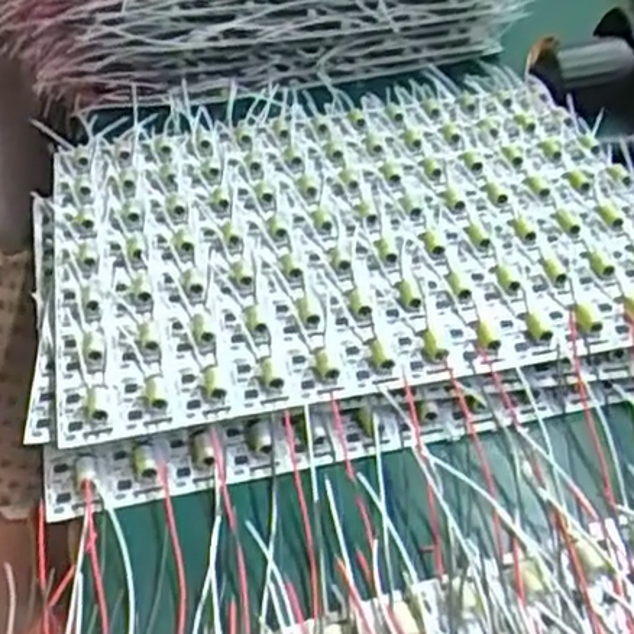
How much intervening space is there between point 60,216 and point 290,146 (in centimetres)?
12.9

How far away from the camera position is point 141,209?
464mm

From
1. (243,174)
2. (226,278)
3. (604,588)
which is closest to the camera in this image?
(604,588)

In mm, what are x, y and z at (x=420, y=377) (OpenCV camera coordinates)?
(41, 24, 366)

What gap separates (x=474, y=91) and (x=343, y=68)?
10.5 cm

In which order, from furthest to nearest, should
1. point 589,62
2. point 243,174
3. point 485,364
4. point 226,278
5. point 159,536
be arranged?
point 589,62, point 243,174, point 226,278, point 485,364, point 159,536

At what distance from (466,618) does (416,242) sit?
193mm

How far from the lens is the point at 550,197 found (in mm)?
455

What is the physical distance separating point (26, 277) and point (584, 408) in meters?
0.478

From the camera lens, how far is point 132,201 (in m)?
0.471

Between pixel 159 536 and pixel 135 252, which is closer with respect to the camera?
pixel 159 536

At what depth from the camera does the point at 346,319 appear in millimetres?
391

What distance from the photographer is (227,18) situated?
0.567 meters

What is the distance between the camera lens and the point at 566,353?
372 millimetres

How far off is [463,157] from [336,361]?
168mm

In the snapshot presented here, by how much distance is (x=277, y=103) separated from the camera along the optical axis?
551 mm

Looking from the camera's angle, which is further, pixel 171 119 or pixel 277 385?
pixel 171 119

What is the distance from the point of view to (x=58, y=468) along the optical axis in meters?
0.355

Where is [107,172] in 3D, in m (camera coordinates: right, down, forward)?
(-0.112, -0.077, 0.499)

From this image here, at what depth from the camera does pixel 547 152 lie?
0.488m

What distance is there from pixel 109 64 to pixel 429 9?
20.6 centimetres

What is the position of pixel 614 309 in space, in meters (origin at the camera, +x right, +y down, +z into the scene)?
(0.126, -0.003, 0.387)

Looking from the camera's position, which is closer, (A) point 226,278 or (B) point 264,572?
(B) point 264,572
